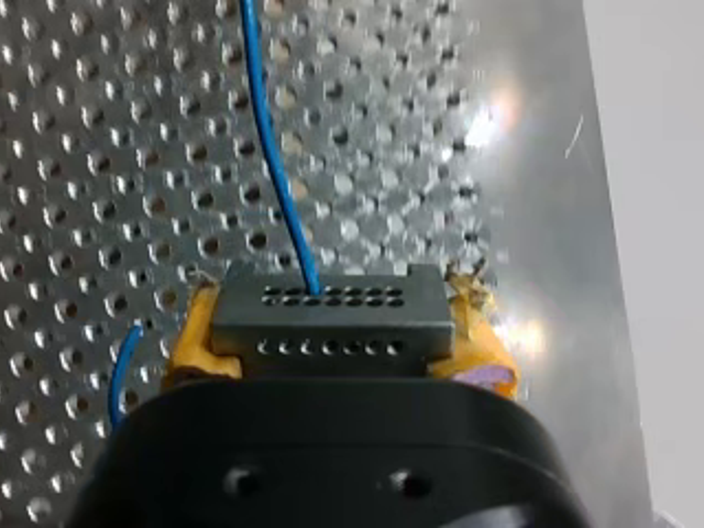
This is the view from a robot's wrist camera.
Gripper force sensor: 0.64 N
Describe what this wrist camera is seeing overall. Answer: The camera looks down past a dark gripper body at a shiny metal surface dotted with many holes. A grey rectangular connector with rows of small holes sits between yellow-orange fingers, and a blue wire runs into it. A plain pale area lies beyond the metal's edge on the right.
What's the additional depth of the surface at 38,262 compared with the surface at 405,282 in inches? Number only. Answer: 5.5
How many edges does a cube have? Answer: A cube has twelve edges.
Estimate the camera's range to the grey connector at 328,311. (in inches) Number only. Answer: 4.7
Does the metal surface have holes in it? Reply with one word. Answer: Yes
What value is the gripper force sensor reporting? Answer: 0.64 N
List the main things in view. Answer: Connector, blue wire, perforated metal surface, gripper
